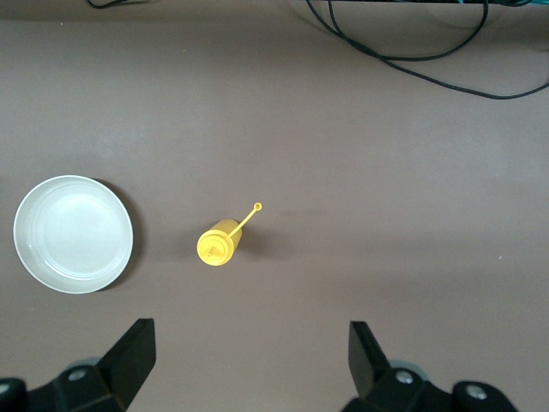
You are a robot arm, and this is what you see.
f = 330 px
- Find the distance between the spot at (268,109) and the camera.
- About 553 millimeters
- The spot at (322,349) to the spot at (109,312), how far?
- About 385 millimeters
- Estimate the camera's range to the spot at (109,312).
- About 588 millimeters
